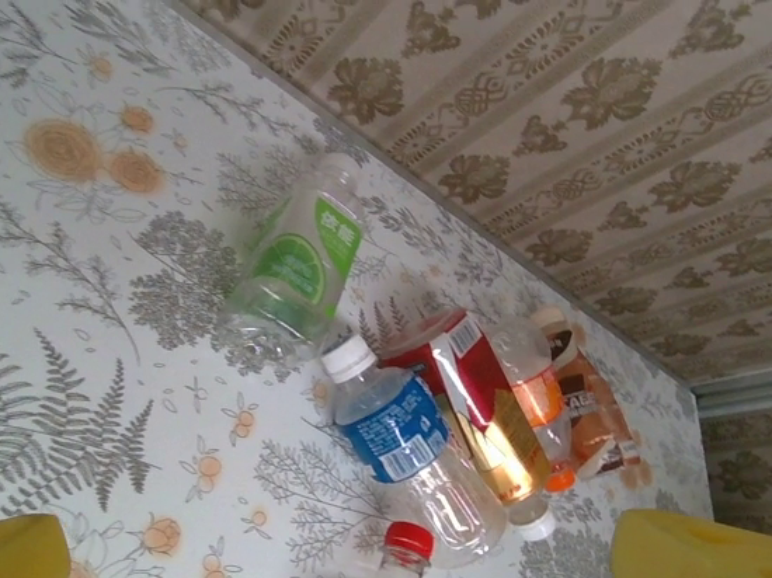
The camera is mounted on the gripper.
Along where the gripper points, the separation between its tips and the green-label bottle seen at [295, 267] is 23.2 cm.
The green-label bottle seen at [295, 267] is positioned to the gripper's left.
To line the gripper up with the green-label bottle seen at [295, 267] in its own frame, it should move 2.1 cm to the left and 2.9 cm down.
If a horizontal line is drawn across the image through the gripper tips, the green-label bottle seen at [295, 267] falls above it.
